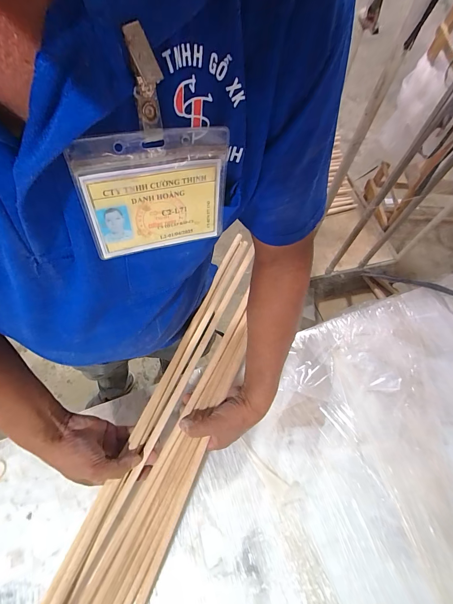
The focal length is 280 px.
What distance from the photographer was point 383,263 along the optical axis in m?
1.392

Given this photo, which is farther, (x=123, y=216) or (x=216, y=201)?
(x=216, y=201)

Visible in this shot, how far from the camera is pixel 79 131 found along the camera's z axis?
0.450 feet

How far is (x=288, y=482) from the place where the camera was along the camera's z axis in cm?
48.2

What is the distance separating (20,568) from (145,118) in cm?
63.2

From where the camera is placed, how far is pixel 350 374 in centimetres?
56.3

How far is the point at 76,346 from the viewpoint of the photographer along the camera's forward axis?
30.7 centimetres

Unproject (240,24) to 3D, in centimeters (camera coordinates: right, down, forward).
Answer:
(0.8, -15.0, 15.2)

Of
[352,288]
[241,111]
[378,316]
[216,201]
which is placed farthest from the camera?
[352,288]

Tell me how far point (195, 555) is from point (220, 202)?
521 millimetres

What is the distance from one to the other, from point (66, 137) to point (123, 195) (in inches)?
1.82

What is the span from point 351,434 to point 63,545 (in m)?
0.508

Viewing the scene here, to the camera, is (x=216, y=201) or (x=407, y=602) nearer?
(x=216, y=201)

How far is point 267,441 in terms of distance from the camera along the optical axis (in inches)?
20.06

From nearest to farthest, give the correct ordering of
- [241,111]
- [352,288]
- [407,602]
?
[241,111], [407,602], [352,288]

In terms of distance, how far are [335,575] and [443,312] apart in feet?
1.780

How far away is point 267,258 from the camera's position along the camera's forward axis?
379mm

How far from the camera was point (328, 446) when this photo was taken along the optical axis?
0.508 meters

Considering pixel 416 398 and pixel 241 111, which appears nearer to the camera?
pixel 241 111

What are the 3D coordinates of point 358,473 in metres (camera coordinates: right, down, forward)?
(0.229, 0.298, 0.488)

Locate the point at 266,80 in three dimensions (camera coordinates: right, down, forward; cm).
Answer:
(2.5, -13.7, 17.4)

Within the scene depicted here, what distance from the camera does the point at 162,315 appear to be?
330 mm

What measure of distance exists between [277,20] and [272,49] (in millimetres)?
12
